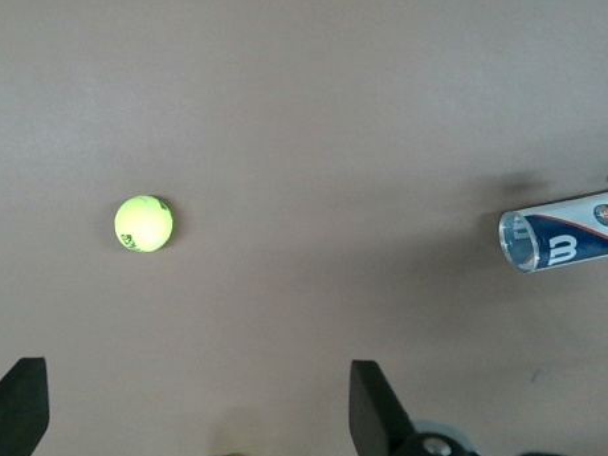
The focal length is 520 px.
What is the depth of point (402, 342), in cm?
66.3
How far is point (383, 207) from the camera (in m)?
0.648
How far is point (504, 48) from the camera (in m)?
0.631
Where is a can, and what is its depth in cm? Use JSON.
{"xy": [572, 236], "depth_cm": 57.0}
